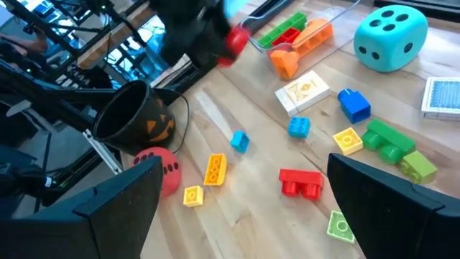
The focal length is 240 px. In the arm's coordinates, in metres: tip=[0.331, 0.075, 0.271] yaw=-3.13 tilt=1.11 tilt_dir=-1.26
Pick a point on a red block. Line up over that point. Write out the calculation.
Red block: at (300, 180)
Where the gripper would land: below the image
Gap right in the image ~ -0.034 m
Gap up in the image ~ 0.104 m
Image right, in the arm's axes = (cos(yaw), sin(yaw)) = (cos(-3.13), sin(-3.13)) = (-1.000, -0.012)
Image up, in the arm's axes = (-sin(yaw), cos(yaw)) = (0.012, -1.000)
Move = gap right * image right + gap up * image up = -0.034 * (-1.000, -0.012) + 0.104 * (0.012, -1.000) = (0.035, -0.104) m
Goal = tip + move = (0.331, 0.075) + (0.035, -0.104) = (0.366, -0.029) m
Length of the move = sqrt(0.035**2 + (-0.104)**2) = 0.110 m
Lined up before moving (within 0.02 m)? 0.110 >= 0.02, so no
